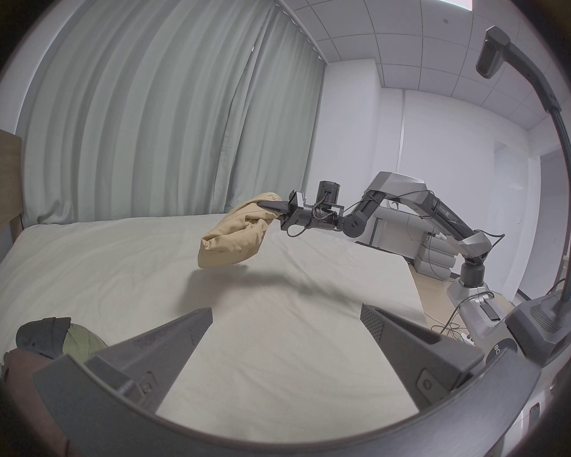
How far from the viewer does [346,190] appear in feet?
6.681

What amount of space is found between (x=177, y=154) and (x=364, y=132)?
2139 mm

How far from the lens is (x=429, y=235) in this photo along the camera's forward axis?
180.4 centimetres

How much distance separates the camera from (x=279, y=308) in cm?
37.3

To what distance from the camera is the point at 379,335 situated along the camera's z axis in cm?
7.2

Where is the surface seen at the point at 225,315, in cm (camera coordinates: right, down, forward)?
(-13.2, 19.2, 31.1)

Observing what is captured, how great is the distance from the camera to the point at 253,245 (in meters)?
0.297

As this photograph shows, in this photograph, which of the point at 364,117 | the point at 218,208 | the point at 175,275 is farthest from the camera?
the point at 364,117

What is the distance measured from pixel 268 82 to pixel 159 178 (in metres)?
1.317

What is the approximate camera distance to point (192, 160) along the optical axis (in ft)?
3.319

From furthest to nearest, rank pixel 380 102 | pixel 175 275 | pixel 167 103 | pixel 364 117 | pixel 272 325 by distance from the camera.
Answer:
pixel 380 102, pixel 364 117, pixel 167 103, pixel 175 275, pixel 272 325

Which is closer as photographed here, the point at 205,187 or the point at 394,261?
the point at 394,261

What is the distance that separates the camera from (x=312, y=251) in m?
0.809

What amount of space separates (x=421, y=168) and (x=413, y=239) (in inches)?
46.03

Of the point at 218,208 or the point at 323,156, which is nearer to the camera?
the point at 218,208

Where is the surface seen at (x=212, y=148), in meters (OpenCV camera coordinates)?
(-0.573, -0.636, 1.115)

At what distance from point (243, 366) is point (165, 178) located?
45.19 inches

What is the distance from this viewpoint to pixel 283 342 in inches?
11.00

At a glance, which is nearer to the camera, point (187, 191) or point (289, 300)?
point (289, 300)

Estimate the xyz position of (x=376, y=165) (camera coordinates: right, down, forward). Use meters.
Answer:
(1.496, -1.042, 2.316)

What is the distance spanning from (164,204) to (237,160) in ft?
2.344

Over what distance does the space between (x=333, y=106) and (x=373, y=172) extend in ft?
3.930

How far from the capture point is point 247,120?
4.048 ft
